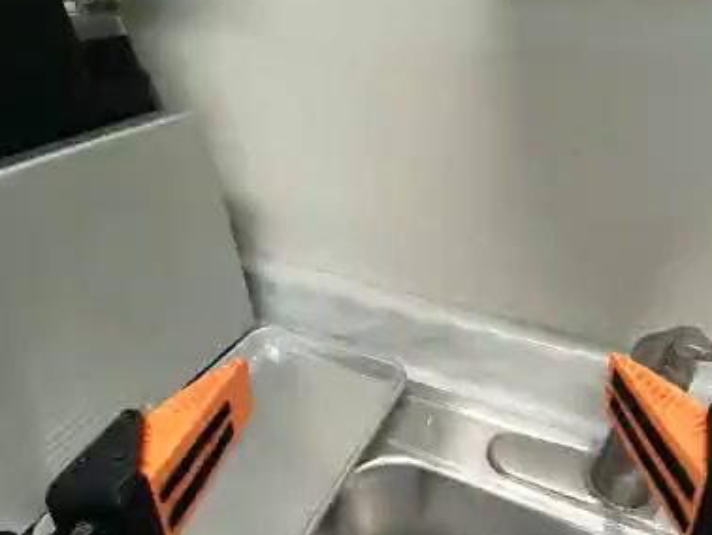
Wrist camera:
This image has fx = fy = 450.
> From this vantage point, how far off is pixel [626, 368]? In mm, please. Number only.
149
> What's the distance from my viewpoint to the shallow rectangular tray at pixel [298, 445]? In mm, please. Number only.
516
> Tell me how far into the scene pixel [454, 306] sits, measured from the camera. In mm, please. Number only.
540
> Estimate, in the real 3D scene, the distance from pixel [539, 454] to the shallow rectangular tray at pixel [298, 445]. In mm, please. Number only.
264
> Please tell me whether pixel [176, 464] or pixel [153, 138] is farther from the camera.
pixel [153, 138]
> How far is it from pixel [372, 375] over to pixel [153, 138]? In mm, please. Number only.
357
